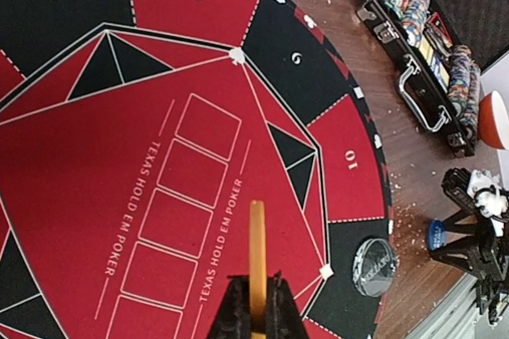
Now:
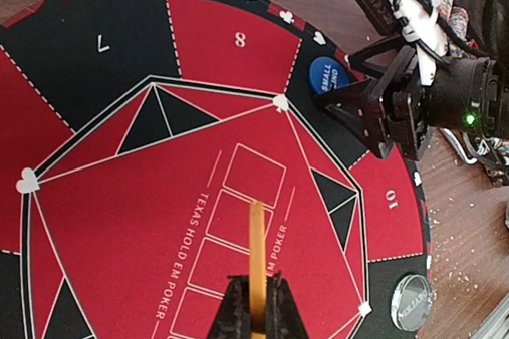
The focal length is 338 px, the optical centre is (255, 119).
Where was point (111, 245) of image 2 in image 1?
[59, 195]
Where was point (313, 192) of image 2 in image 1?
[270, 147]
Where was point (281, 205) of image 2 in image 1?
[236, 158]
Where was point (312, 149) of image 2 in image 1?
[269, 104]
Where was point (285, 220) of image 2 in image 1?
[240, 174]
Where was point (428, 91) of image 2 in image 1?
moved
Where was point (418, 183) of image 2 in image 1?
[378, 146]
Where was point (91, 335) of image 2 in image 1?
[39, 293]
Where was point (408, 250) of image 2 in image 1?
[369, 213]
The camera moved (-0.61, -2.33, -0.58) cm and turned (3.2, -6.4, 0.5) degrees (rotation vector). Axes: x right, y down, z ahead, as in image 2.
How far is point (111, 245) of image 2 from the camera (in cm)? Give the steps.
Match in image 1: (59, 195)
Lens distortion: too large to triangulate
Depth: about 19.0 cm
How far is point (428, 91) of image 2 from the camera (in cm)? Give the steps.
Match in image 1: it moved, so can't triangulate
Depth: about 22.3 cm
